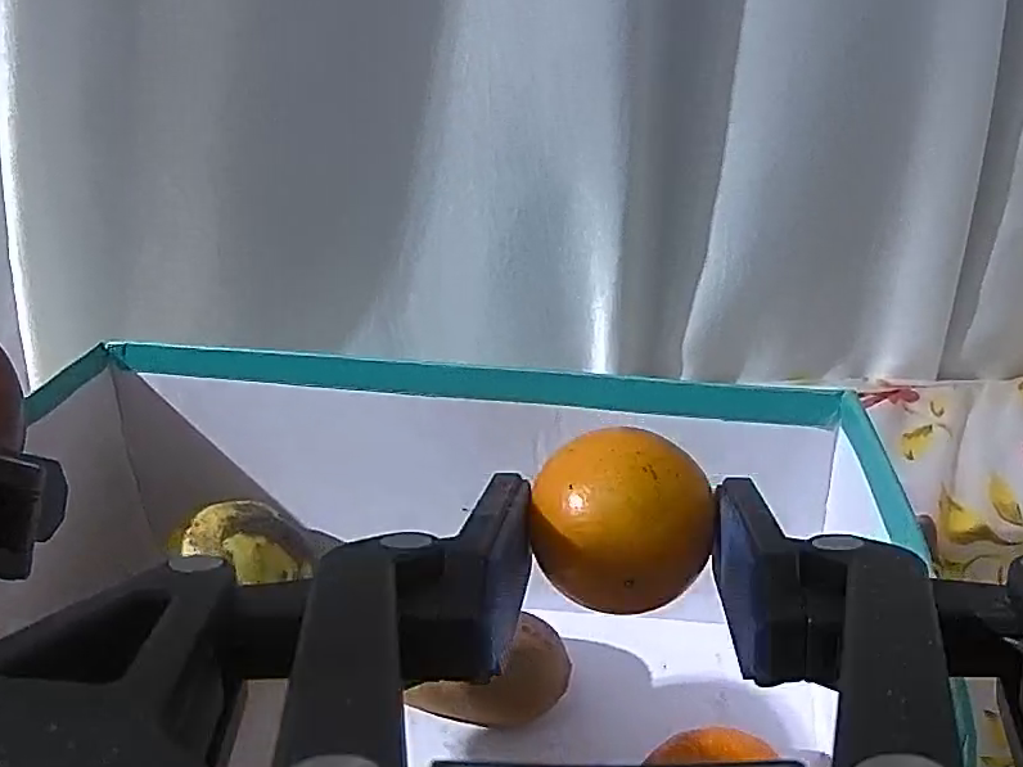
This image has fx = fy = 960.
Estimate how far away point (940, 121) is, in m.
0.448
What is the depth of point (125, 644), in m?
0.076
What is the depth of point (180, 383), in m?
0.334
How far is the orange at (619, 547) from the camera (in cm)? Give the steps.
True size: about 2.5 cm
Edges: (613, 613), (631, 428)
Size in pixels = sqrt((631 - 613)^2 + (613 - 428)^2) = 186 px
Distance = focal length * true size / size in pixels = 960 * 2.5 / 186 = 12.9 cm
